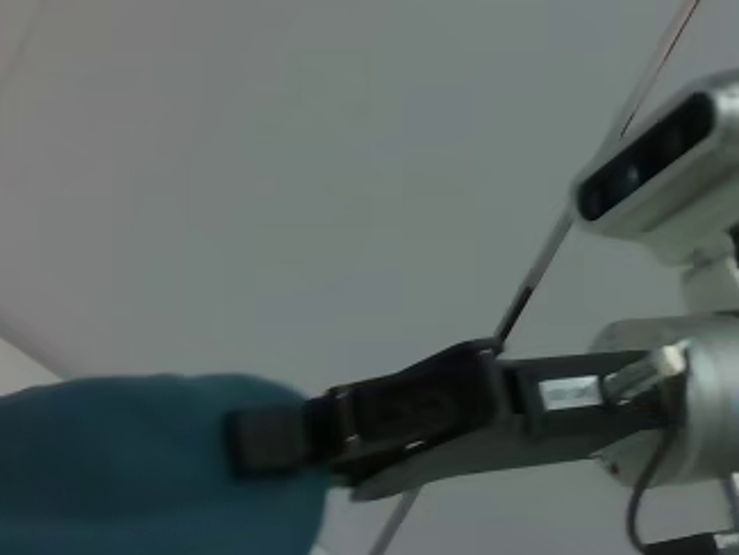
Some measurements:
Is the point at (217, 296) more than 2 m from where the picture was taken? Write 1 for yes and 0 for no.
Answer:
0
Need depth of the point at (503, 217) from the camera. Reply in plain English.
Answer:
Somewhere near 0.852 m.
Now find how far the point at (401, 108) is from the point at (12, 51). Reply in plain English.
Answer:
0.288 m
